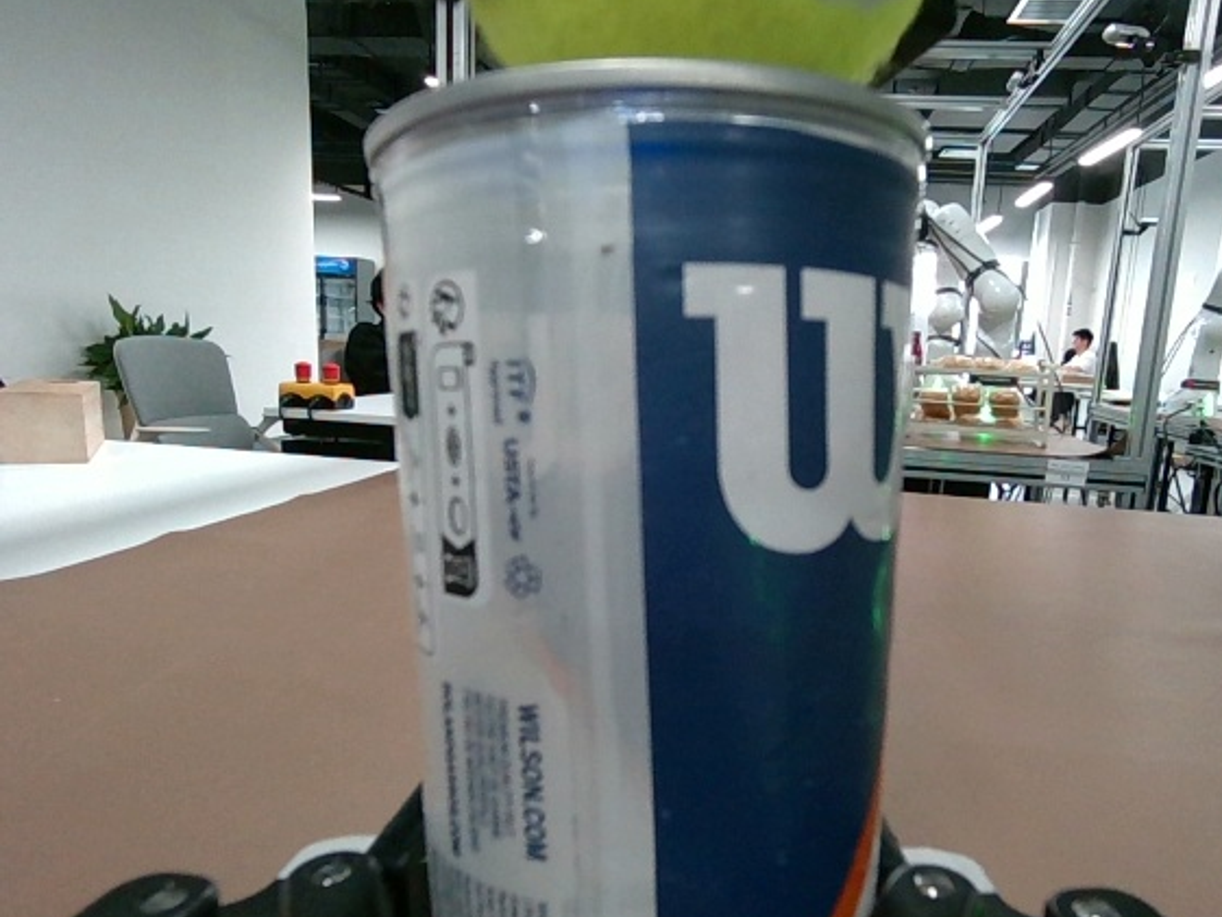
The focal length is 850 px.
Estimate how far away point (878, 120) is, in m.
0.088
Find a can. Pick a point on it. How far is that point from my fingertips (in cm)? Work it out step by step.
Where the fingertips would meet: pixel (650, 825), depth ≈ 16.4 cm
Can: pixel (656, 541), depth ≈ 8.8 cm
Forward = object depth - fingertip depth = 8.8 - 16.4 = -7.6 cm
Right of the fingertips ≈ 0.5 cm
Down from the fingertips ≈ -5.9 cm
Total distance = √(forward² + right² + down²) = √((-7.6)² + 0.5² + (-5.9)²) = 9.6 cm
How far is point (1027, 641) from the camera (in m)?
0.567
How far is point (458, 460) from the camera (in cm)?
9.1
